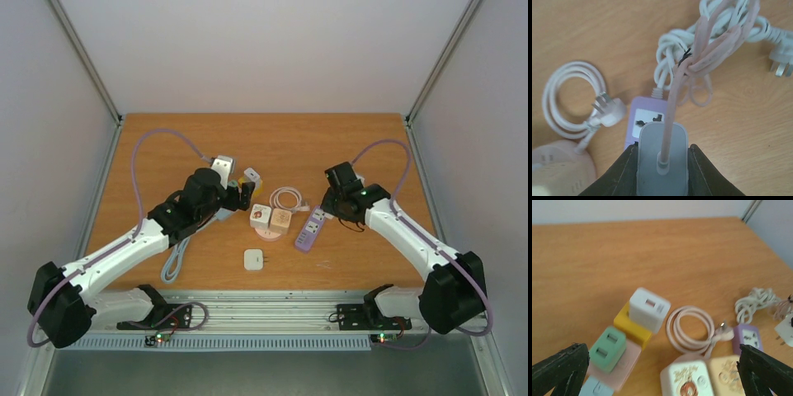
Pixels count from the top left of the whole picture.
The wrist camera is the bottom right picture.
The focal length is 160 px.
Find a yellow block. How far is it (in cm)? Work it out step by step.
Location: (628, 324)
Edges: (619, 312), (650, 339)
Size in pixels = √((650 - 619)² + (339 - 312)²) = 41 px
Physical size ≈ 6.1 cm
Distance from the camera = focal length × physical size / size in pixels = 160 × 6.1 / 41 = 23.8 cm
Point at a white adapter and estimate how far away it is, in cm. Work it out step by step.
Location: (649, 308)
Edges: (629, 300), (664, 319)
Size in pixels = √((664 - 629)² + (319 - 300)²) = 40 px
Physical size ≈ 5.0 cm
Distance from the camera = focal length × physical size / size in pixels = 160 × 5.0 / 40 = 20.0 cm
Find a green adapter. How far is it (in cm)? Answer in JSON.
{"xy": [607, 347], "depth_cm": 16.9}
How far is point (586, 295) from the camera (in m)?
0.34
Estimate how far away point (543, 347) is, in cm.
27.2
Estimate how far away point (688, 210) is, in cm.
58.4
